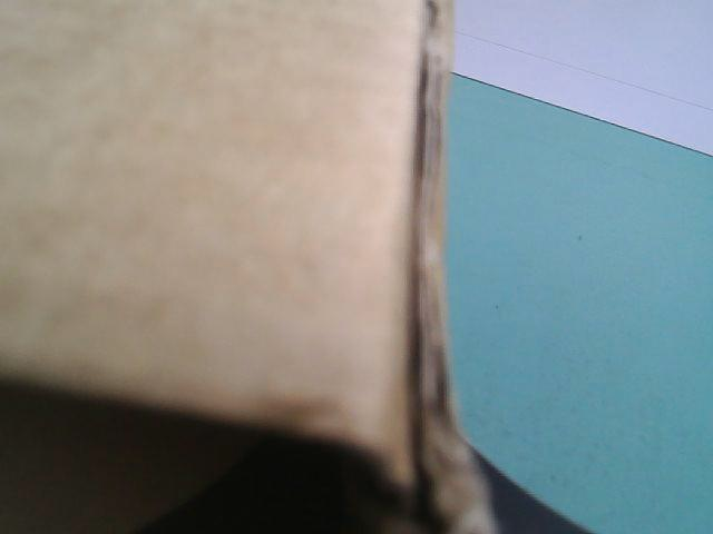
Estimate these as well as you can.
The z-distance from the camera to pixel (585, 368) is 29.3 centimeters.
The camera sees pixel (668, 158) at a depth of 43.4 centimeters.
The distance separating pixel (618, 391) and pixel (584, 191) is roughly 15.1 centimeters.
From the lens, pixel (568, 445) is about 26.4 centimeters away.
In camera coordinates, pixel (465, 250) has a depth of 32.9 centimeters.
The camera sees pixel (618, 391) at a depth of 28.9 centimeters.
